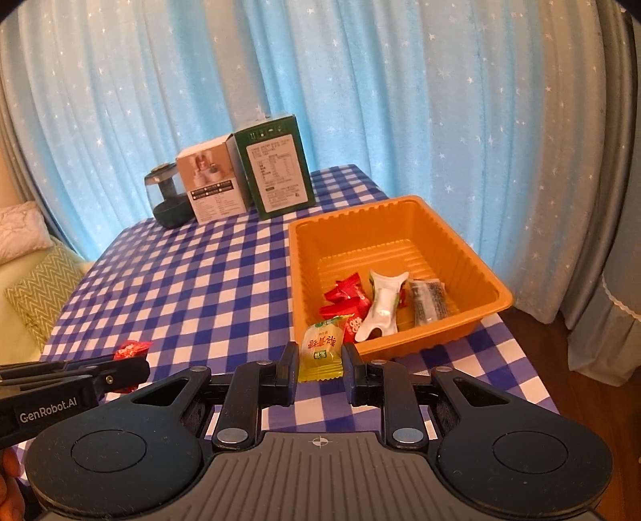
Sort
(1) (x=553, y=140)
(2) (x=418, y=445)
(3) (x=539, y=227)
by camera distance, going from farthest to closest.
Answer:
(3) (x=539, y=227), (1) (x=553, y=140), (2) (x=418, y=445)

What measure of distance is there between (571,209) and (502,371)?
94.8cm

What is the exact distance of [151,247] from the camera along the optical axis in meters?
0.677

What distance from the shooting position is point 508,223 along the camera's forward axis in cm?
96.4

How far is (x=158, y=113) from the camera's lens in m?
0.809

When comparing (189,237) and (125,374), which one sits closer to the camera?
(125,374)

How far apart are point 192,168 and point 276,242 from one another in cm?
30.2

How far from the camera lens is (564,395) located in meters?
0.816

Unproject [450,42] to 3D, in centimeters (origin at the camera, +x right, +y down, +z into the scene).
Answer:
(36.2, -64.9, 57.7)

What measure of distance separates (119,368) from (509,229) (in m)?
1.221

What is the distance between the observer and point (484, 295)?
11.24 inches

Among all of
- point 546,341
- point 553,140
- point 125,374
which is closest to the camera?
point 125,374

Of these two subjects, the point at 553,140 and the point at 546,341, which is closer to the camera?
the point at 553,140

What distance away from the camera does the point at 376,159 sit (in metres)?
0.908

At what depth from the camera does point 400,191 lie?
0.938 meters

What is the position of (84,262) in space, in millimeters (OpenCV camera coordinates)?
(-1228, -77, 1213)

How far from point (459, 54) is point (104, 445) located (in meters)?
0.960

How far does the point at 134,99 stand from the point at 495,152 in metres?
1.241

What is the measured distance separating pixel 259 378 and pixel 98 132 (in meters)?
1.301

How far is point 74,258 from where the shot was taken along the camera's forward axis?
3.849ft

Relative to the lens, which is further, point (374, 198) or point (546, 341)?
point (546, 341)

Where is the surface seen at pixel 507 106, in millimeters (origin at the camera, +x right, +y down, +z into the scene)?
(581, -529, 678)

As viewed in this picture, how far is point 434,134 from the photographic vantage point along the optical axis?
2.555 feet
